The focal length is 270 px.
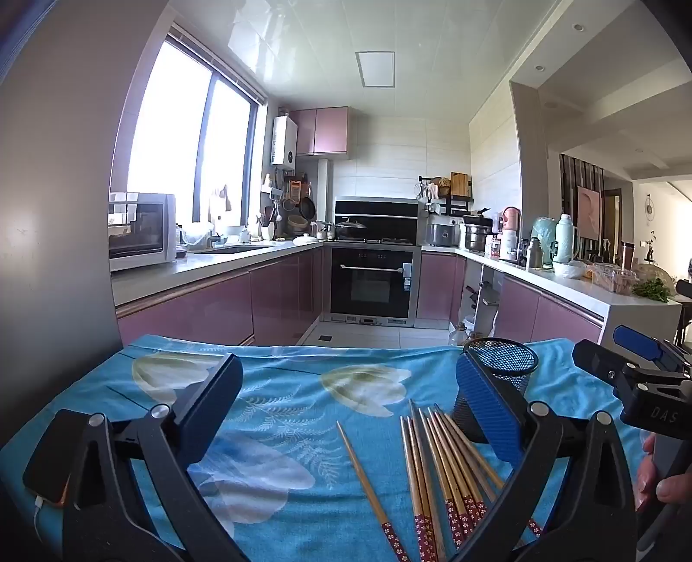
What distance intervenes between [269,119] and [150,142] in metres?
1.49

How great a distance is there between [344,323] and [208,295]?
6.159ft

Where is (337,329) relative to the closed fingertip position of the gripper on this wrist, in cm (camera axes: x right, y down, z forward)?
(-10.9, 44.3, 236.6)

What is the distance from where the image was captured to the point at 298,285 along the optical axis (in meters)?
1.94

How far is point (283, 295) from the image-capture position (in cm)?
162.0

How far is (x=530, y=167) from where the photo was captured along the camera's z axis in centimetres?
149.2

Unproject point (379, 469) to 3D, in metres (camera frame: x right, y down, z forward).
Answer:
(0.030, 0.186, 0.210)

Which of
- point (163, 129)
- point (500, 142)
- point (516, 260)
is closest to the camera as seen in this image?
point (163, 129)

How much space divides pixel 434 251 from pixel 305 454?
7.703ft

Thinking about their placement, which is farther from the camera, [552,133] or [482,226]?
[552,133]

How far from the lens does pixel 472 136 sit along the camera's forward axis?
2.49 metres

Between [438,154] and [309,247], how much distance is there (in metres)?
1.92

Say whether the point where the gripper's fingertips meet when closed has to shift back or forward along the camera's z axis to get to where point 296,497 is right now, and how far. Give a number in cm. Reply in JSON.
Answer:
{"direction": "forward", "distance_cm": 3.9}

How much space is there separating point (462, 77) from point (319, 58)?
120.3 centimetres

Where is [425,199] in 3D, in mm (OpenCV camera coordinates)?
(858, -888, 2811)

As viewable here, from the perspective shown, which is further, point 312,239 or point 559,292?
point 312,239

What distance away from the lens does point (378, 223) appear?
2.82 meters

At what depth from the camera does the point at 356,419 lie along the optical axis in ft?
0.95

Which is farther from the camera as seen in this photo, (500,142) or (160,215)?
(500,142)

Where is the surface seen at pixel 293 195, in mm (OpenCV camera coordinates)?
(-619, -935, 2822)

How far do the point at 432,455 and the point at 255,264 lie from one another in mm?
1188

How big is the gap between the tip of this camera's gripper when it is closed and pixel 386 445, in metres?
0.19

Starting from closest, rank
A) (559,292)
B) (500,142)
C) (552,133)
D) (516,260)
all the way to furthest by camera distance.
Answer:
(559,292)
(516,260)
(500,142)
(552,133)

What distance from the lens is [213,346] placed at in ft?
1.44

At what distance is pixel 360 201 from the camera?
2.85m

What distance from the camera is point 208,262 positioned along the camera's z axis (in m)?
0.93

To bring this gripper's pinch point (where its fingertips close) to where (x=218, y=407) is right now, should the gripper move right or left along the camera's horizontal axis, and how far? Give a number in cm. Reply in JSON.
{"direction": "left", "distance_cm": 4.8}
